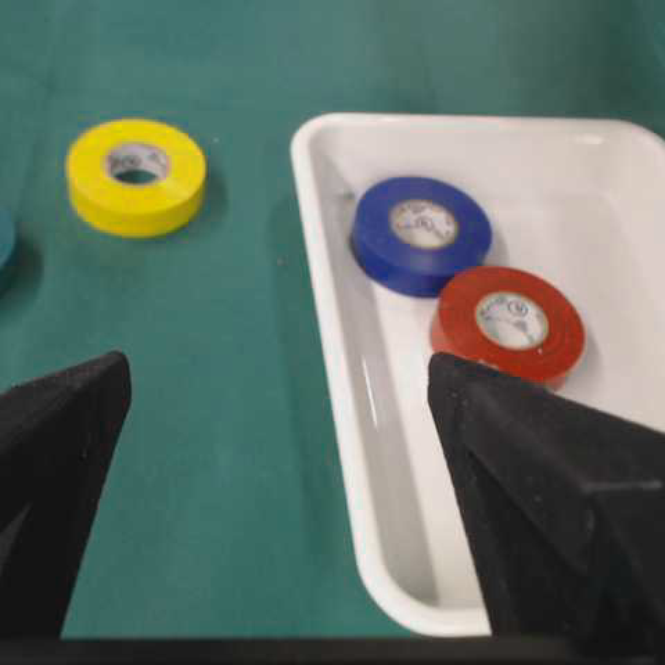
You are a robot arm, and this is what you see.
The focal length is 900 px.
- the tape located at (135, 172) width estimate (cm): 7.0
